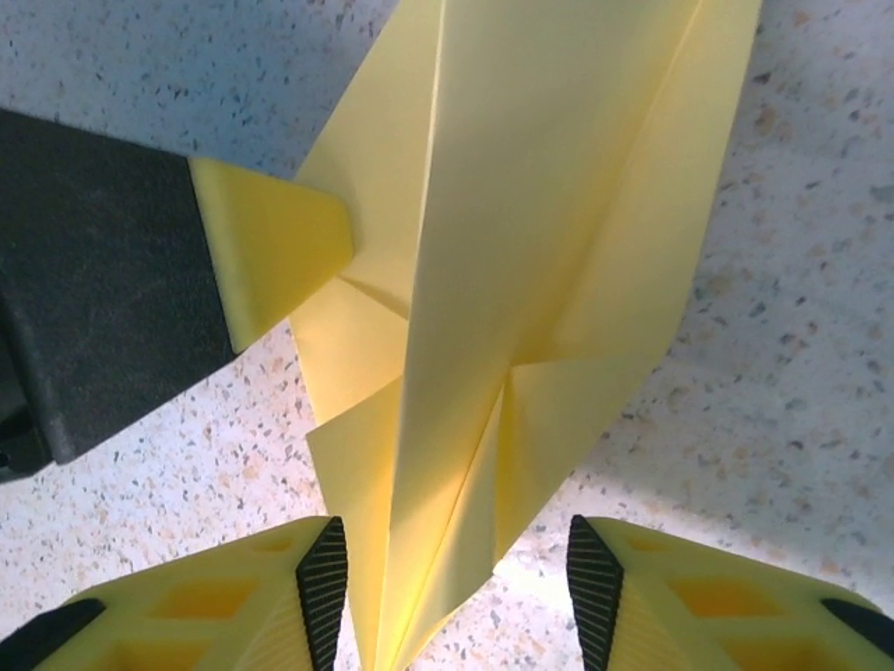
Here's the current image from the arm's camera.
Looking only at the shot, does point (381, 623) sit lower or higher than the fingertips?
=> Lower
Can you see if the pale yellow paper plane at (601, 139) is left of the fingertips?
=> No
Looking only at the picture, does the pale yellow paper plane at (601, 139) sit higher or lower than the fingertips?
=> Higher
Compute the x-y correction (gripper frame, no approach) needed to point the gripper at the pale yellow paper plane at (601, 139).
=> Right by 2.6 centimetres; up by 6.1 centimetres
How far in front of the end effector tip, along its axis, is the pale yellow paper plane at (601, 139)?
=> 3.8 centimetres
